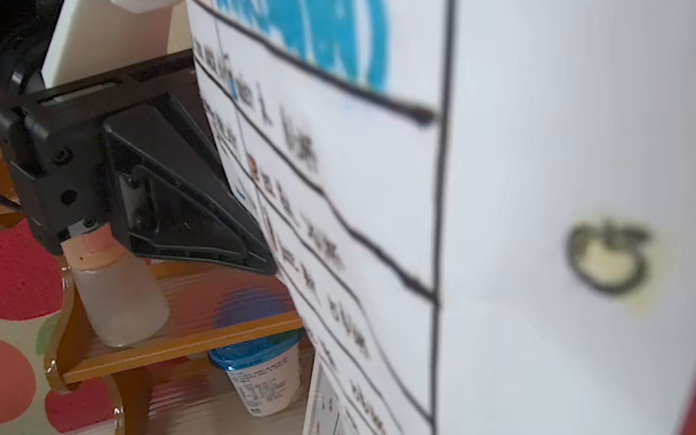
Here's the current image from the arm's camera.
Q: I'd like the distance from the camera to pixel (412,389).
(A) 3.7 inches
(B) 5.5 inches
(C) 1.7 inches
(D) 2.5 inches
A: D
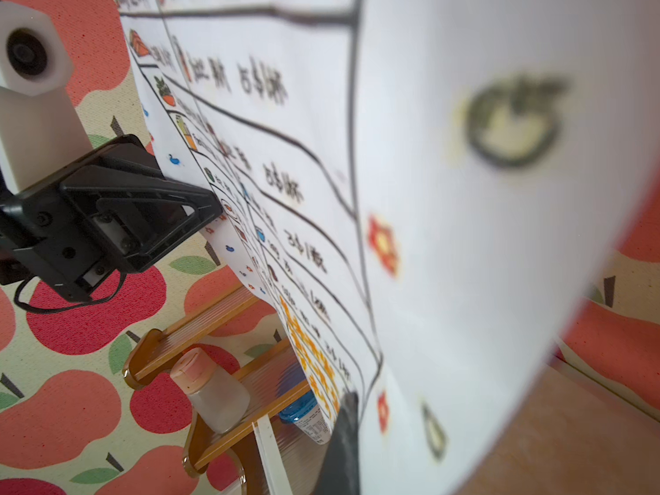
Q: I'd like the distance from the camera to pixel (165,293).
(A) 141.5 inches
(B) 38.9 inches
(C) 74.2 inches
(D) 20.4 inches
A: D
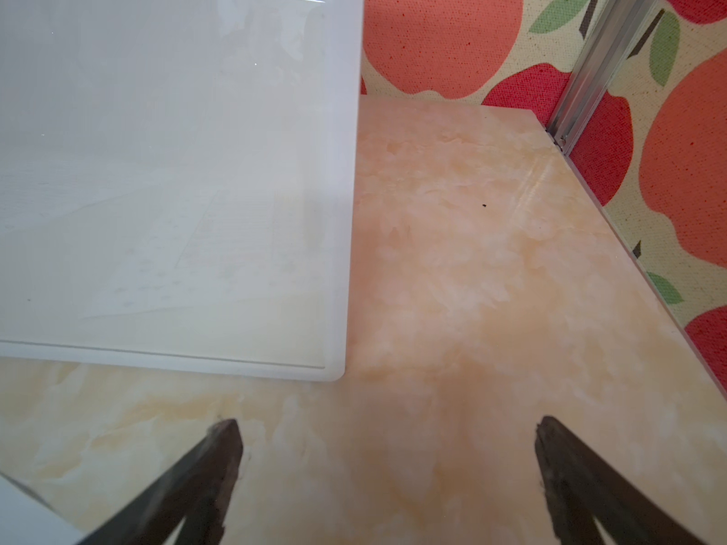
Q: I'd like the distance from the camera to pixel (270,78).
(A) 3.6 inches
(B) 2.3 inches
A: A
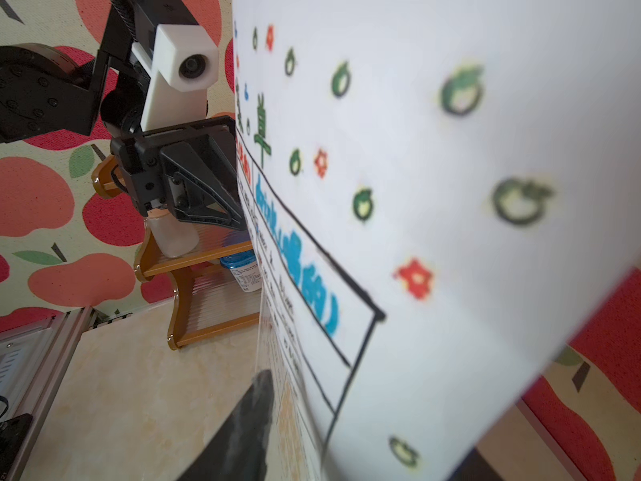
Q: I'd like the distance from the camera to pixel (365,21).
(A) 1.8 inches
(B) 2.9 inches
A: A
